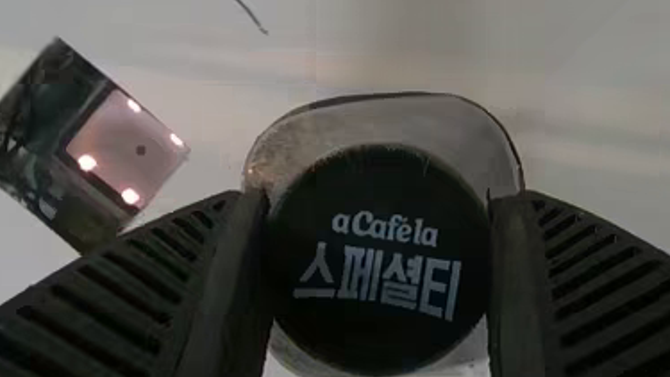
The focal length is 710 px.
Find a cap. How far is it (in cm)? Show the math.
Pixel: (377, 340)
Edge pixels: (377, 145), (377, 374)
Size in pixels = 374 − 145 = 229 px
True size ≈ 3.6 cm
Distance from the camera = focal length × true size ÷ size in pixels = 710 × 3.6 ÷ 229 = 11.2 cm
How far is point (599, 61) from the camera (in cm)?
28.1
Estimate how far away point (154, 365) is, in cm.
7.8
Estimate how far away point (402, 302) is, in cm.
11.1
